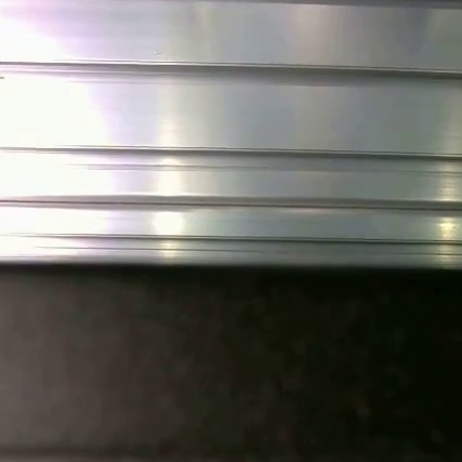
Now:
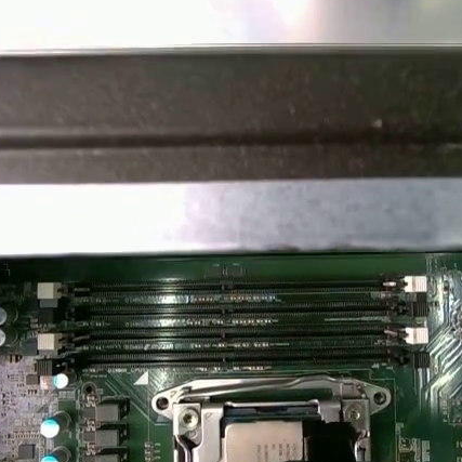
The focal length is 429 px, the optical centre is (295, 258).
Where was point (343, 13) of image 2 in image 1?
[363, 32]
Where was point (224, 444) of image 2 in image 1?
out of view
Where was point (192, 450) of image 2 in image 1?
out of view
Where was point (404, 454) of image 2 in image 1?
out of view
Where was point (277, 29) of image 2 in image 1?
[290, 48]
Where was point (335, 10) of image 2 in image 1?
[355, 28]
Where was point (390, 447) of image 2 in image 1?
out of view
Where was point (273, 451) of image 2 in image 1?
out of view
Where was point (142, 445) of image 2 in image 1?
out of view
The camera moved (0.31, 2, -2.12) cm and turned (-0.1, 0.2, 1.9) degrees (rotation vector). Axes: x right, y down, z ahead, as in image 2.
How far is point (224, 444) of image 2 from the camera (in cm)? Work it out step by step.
Same point in image 1: out of view, so can't triangulate
Depth ≈ 17.8 cm
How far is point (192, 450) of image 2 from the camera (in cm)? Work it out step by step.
Same point in image 1: out of view, so can't triangulate
Depth ≈ 17.8 cm
